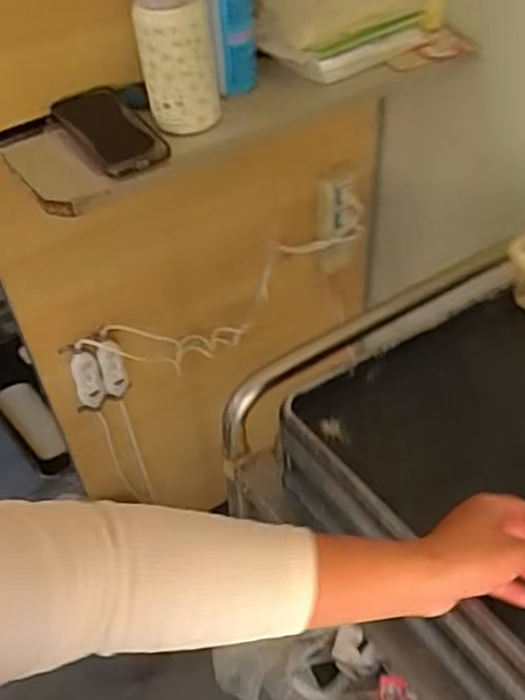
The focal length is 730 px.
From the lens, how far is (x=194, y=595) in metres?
0.399

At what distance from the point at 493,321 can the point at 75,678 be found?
95.6 centimetres

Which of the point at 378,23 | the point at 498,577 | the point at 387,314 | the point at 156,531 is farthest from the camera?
the point at 378,23

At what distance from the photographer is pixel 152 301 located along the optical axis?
1042mm

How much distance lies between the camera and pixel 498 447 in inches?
26.08

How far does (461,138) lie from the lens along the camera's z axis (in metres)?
1.202

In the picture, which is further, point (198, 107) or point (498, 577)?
point (198, 107)

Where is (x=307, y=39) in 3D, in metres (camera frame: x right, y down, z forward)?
(0.051, -0.336, 0.881)

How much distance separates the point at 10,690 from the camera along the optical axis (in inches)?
47.74

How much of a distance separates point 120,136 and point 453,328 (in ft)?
1.341

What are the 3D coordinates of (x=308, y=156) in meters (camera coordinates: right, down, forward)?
(0.064, -0.257, 1.066)

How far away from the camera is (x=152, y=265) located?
1020mm

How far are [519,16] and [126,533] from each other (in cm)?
93.7

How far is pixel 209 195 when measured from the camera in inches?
39.35

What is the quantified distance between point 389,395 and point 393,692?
46.8 cm

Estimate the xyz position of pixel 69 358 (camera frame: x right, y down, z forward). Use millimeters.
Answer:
(-271, 20, 1035)

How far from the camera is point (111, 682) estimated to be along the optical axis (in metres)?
1.226

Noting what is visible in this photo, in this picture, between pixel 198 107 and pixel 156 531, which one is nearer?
pixel 156 531

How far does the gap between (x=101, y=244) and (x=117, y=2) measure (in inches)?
10.78

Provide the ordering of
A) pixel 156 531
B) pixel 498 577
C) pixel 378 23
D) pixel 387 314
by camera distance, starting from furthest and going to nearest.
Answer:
pixel 378 23, pixel 387 314, pixel 498 577, pixel 156 531

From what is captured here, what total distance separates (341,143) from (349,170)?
0.057 meters

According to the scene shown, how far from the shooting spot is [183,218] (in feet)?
3.290
